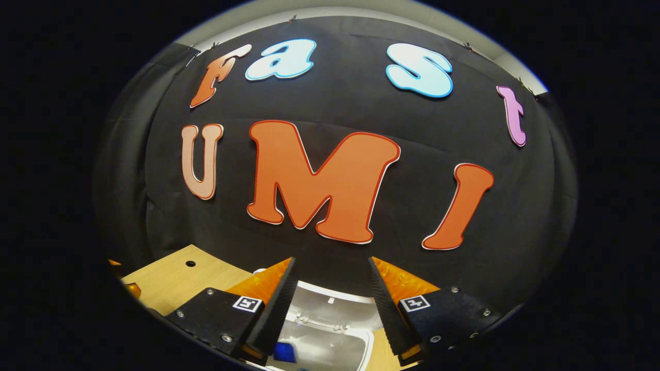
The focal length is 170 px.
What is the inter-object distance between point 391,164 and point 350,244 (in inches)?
8.96

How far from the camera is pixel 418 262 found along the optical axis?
38.5 cm

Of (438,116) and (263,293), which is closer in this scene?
(263,293)

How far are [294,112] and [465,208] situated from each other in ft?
1.582

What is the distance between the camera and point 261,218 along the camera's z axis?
41.8 centimetres

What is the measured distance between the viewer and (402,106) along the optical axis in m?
0.281

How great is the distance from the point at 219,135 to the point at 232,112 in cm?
8.4

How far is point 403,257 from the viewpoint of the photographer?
38.8 centimetres

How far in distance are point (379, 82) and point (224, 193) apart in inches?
20.42

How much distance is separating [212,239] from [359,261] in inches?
20.82

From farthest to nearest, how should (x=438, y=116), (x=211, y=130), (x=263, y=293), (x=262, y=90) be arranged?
(x=211, y=130) > (x=262, y=90) > (x=438, y=116) > (x=263, y=293)

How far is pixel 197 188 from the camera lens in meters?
0.455

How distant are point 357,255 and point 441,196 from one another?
261 millimetres

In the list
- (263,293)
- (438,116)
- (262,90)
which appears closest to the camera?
(263,293)

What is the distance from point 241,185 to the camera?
1.330ft

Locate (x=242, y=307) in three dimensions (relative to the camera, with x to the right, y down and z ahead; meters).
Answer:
(-0.045, 0.063, 0.063)

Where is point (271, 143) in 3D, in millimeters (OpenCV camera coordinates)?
(-129, -151, 350)

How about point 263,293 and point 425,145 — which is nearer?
point 263,293

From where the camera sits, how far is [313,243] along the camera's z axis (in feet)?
1.354

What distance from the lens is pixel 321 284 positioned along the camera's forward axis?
457 mm

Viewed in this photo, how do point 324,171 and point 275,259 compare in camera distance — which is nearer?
point 324,171

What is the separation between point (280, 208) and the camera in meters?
0.395

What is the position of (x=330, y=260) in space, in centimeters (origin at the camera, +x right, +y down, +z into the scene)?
(0.5, 17.5, 42.2)
